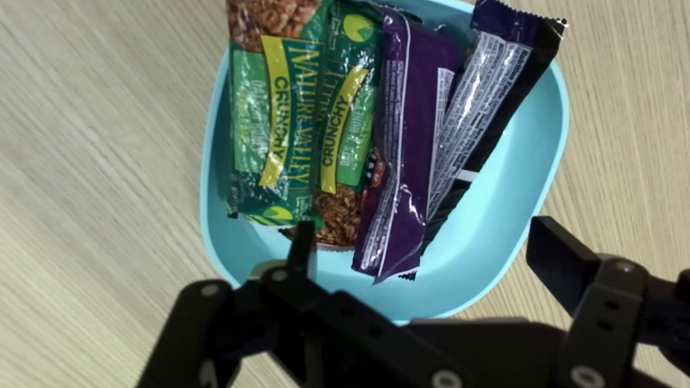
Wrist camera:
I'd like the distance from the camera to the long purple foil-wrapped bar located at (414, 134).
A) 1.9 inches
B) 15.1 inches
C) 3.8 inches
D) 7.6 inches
D
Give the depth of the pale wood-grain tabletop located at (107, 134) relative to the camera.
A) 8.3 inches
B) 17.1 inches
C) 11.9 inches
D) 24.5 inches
A
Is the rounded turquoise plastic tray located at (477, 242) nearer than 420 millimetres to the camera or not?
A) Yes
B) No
A
